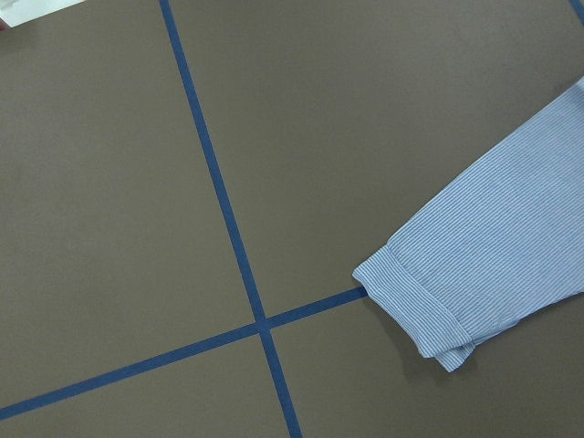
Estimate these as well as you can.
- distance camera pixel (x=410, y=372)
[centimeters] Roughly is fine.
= 37
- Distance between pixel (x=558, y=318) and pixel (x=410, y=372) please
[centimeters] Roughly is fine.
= 14
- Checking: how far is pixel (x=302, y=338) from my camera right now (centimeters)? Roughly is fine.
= 38
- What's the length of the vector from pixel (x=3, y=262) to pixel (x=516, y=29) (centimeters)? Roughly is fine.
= 56
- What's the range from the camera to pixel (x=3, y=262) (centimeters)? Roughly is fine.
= 41
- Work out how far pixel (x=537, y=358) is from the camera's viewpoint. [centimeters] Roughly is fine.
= 36
